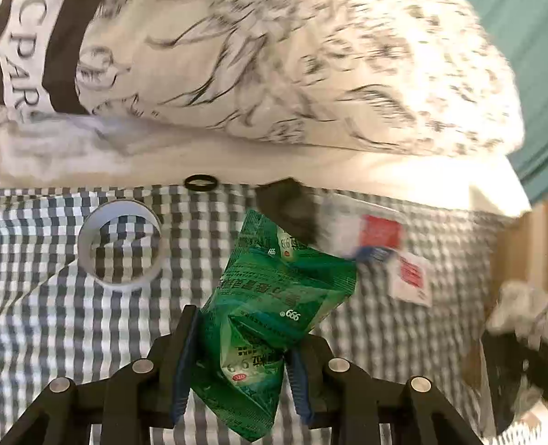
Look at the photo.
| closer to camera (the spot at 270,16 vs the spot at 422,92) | The spot at 270,16 |
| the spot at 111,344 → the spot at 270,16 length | 34.0 centimeters |
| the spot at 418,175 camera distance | 38.4 centimeters |
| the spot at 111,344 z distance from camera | 19.6 centimeters |
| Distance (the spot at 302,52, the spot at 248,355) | 28.2 centimeters |
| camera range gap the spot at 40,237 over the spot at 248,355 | 12.6 centimeters |
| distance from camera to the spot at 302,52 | 25.6 centimeters |
